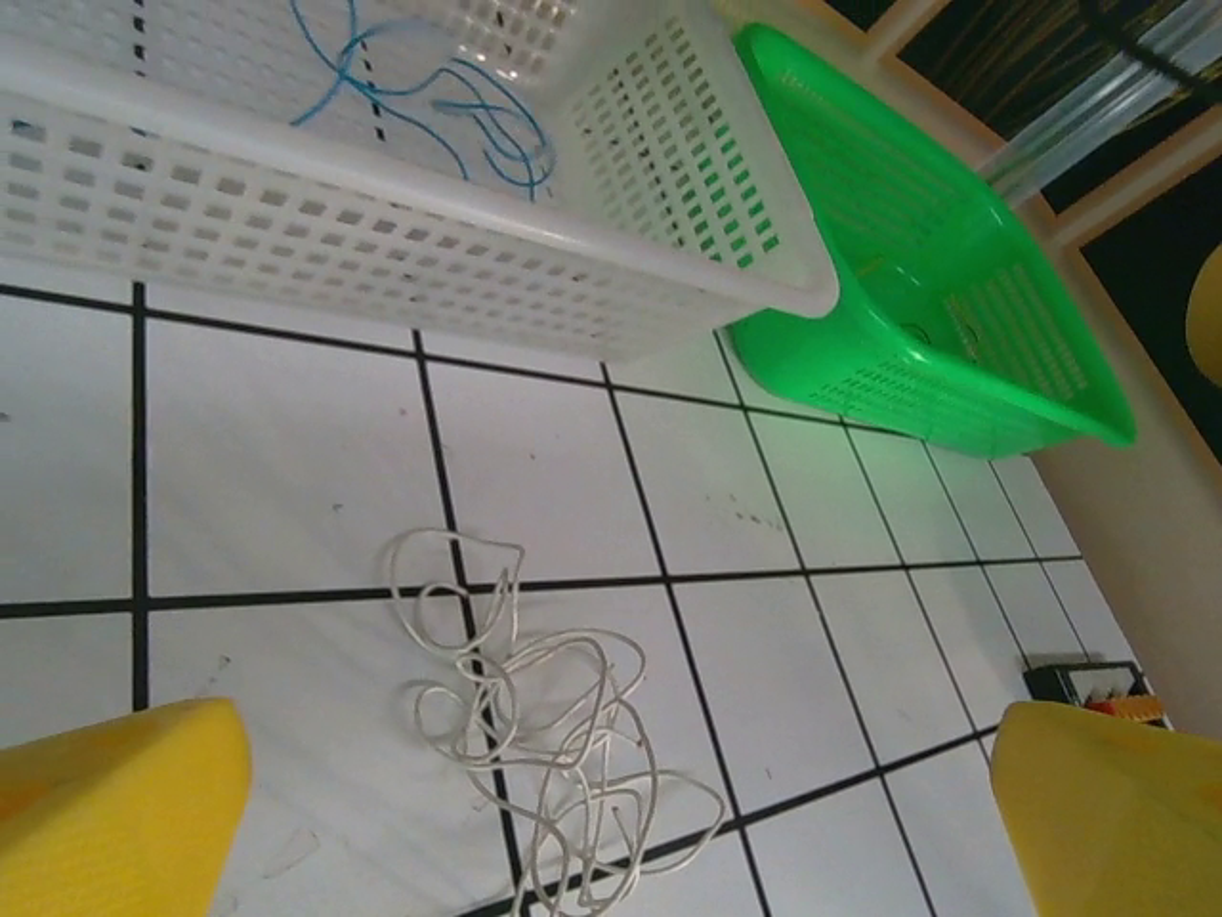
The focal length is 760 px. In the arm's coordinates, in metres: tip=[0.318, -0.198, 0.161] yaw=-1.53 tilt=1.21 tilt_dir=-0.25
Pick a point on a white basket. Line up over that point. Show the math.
White basket: pixel (159, 163)
Going straight down, the gripper lands at: (259, 886)
Offset right in the image ~ -0.085 m
Offset up in the image ~ 0.140 m
Image right, in the arm's axes = (cos(yaw), sin(yaw)) = (cos(-1.53), sin(-1.53)) = (0.041, -0.999)
Image up, in the arm's axes = (-sin(yaw), cos(yaw)) = (0.999, 0.041)
Move = offset right * image right + offset up * image up = -0.085 * (0.041, -0.999) + 0.140 * (0.999, 0.041) = (0.136, 0.091) m
New position = tip + move = (0.318, -0.198) + (0.136, 0.091) = (0.454, -0.107) m
Length of the move = sqrt(0.136**2 + 0.091**2) = 0.164 m
Lined up before the move (within 0.02 m)? 0.164 >= 0.02, so no
